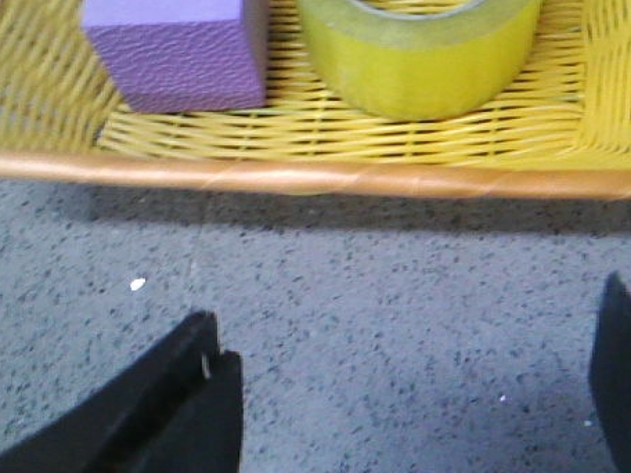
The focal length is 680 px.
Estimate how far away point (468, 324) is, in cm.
26.5
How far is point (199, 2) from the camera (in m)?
0.26
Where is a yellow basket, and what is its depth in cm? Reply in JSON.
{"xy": [592, 122], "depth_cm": 29.2}
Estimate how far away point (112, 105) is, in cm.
31.0
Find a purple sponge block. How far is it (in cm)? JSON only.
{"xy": [175, 15], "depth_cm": 25.8}
